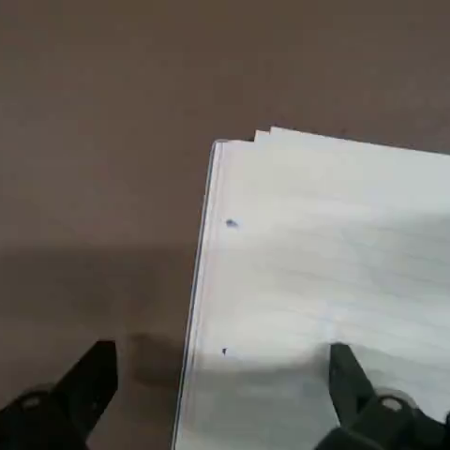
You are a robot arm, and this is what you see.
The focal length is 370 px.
Distance from the claw tips to the notebook is estimated at 81mm.
